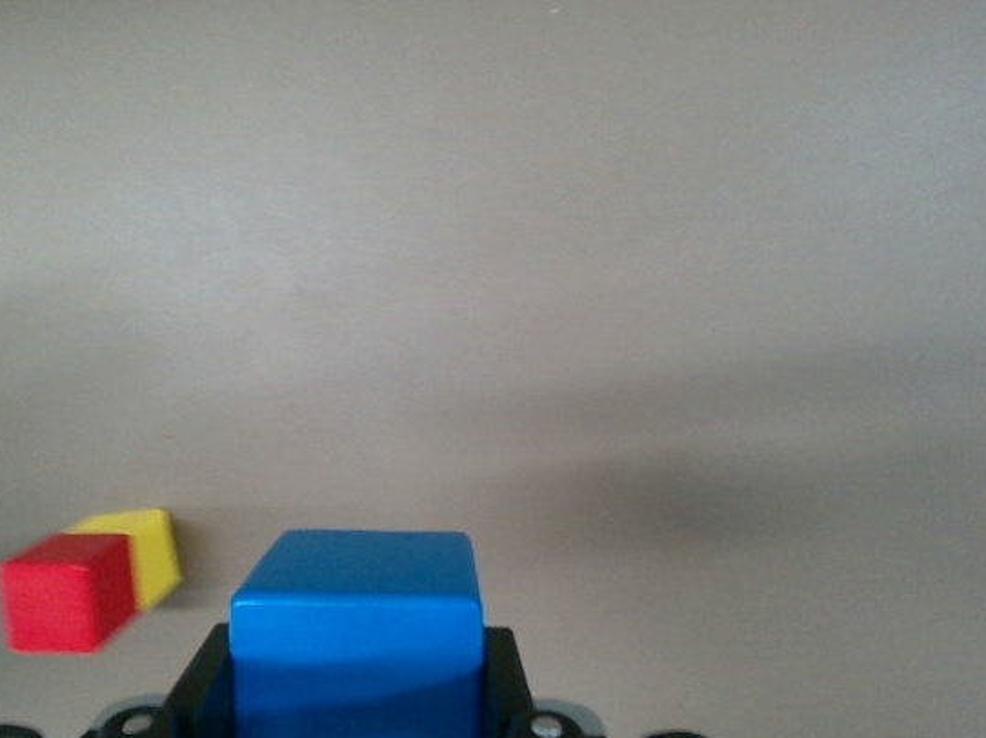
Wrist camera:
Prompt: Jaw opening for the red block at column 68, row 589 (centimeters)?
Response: Approximately 6.5 centimetres.

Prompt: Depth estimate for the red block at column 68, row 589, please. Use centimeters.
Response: Approximately 34.4 centimetres.

